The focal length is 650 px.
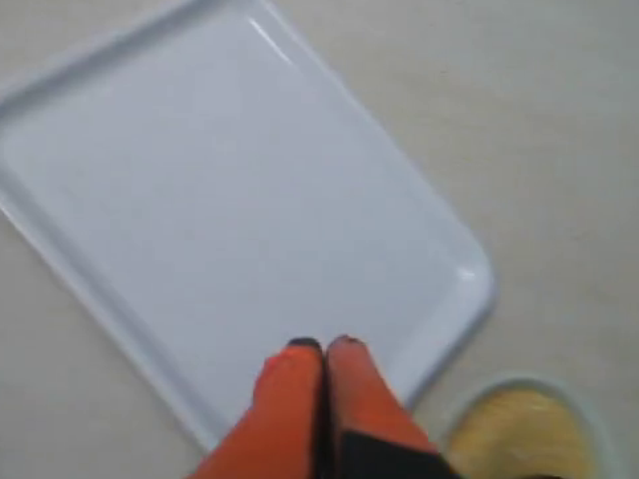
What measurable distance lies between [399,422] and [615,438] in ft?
1.304

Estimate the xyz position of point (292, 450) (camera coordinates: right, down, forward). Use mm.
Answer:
(-3, 26, 81)

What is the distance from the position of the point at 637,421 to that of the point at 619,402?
1.7 centimetres

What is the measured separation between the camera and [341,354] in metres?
0.109

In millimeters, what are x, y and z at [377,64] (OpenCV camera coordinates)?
(39, -119, 438)

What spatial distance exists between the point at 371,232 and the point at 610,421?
0.202m

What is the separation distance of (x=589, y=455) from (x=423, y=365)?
0.329 feet

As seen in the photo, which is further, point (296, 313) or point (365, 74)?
point (365, 74)

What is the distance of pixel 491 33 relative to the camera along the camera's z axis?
0.496m

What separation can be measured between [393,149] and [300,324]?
0.449 feet

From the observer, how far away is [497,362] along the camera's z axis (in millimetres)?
406

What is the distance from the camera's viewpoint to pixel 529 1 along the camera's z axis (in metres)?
0.529

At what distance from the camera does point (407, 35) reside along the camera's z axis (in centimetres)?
45.8

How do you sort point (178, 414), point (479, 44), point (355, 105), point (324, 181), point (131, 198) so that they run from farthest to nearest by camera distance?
1. point (479, 44)
2. point (355, 105)
3. point (324, 181)
4. point (131, 198)
5. point (178, 414)

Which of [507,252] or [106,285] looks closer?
[106,285]

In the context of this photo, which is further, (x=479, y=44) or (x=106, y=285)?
(x=479, y=44)

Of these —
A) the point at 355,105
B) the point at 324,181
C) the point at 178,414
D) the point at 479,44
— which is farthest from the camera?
the point at 479,44

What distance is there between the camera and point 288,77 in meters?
0.397

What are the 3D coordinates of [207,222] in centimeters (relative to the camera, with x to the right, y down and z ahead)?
(-6.0, -0.9, 34.7)

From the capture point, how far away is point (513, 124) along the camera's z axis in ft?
1.567

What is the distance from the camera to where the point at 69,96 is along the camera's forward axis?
0.334m

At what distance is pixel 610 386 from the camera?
1.447 feet
